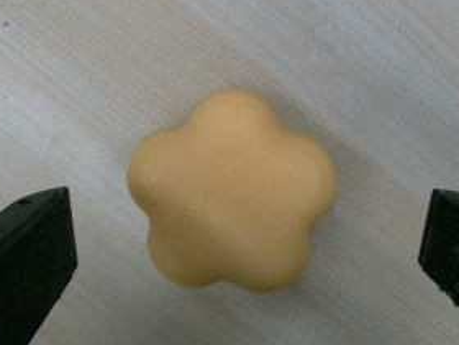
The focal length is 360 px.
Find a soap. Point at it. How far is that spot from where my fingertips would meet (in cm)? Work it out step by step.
Where the fingertips would meet: at (243, 198), depth ≈ 11.2 cm
Soap: at (233, 193), depth ≈ 10.6 cm
Ahead = object depth - fingertip depth = 10.6 - 11.2 = -0.6 cm
Right of the fingertips ≈ -0.4 cm
Down from the fingertips ≈ -0.2 cm
Distance = √(ahead² + right² + down²) = √((-0.6)² + (-0.4)² + (-0.2)²) = 0.7 cm
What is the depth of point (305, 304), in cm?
14.2
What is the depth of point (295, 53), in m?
0.129
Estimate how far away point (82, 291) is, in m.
0.147
